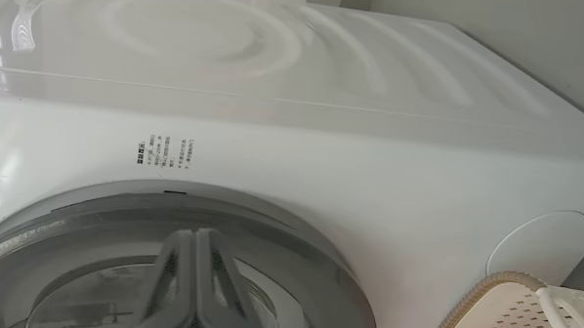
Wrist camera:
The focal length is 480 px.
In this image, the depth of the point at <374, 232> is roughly 46.3cm.
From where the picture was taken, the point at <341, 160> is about 42.5cm away.
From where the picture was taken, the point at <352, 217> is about 45.1cm away.
